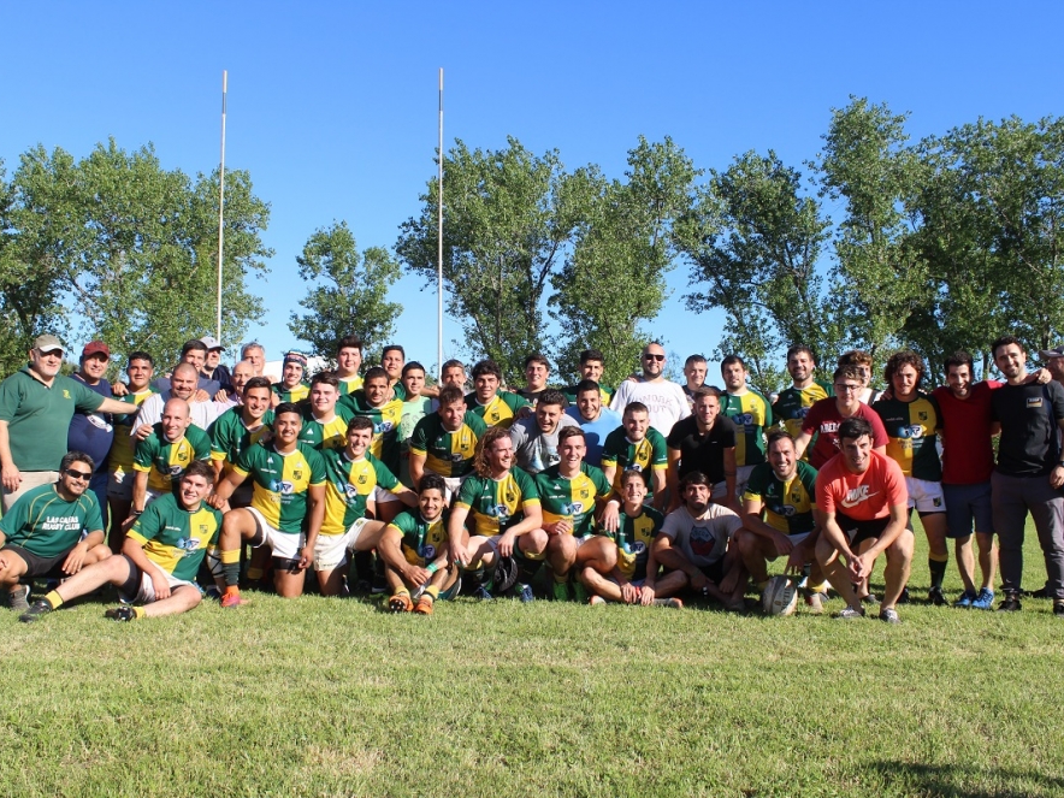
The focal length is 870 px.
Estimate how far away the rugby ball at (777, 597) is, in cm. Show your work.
Edges: (782, 574), (781, 616)
Physical span: about 29.8 cm
Apparent span = sqrt((782 - 781)^2 + (616 - 574)^2) = 42 px
Depth = focal length * physical span / apparent span = 870 * 29.8 / 42 = 617.3 cm
